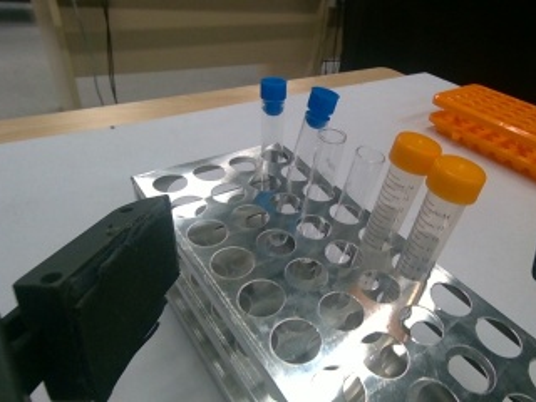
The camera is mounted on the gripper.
Prompt: What's the blue cap @ column 322, row 96's width?
Options: 1.5 centimeters | 3.0 centimeters
Response: 1.5 centimeters

